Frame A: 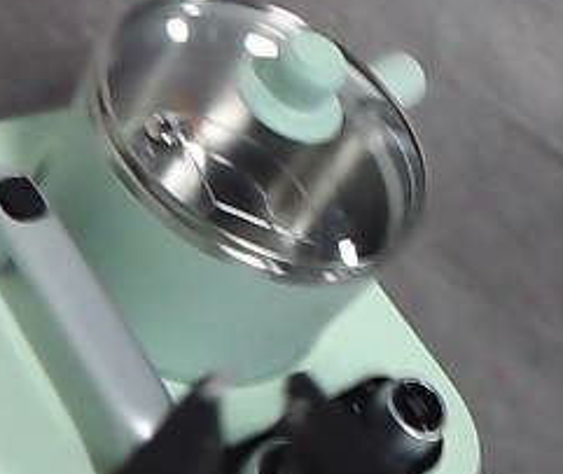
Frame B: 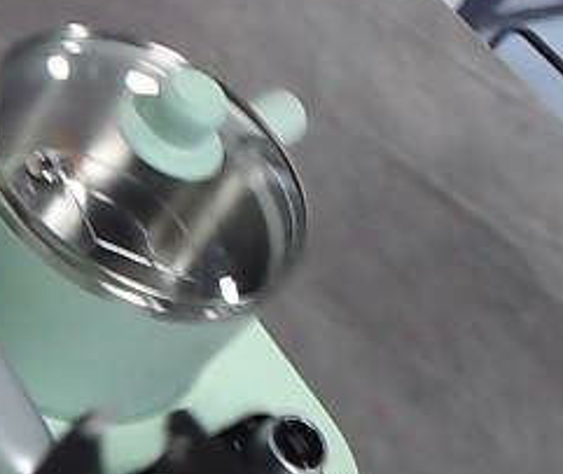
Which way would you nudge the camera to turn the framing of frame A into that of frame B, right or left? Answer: right
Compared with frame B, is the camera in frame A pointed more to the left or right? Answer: left
